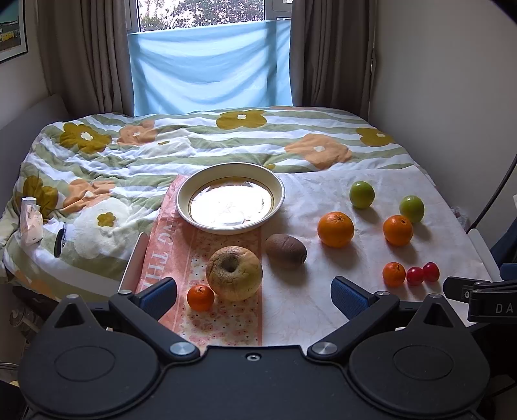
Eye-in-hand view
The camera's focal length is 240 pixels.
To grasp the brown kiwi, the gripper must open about 4.6 cm.
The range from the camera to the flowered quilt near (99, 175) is 91.5 cm.
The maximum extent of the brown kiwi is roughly 6.4 cm.
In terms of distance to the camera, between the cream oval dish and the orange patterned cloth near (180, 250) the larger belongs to the cream oval dish.
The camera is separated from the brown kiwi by 34.1 cm.
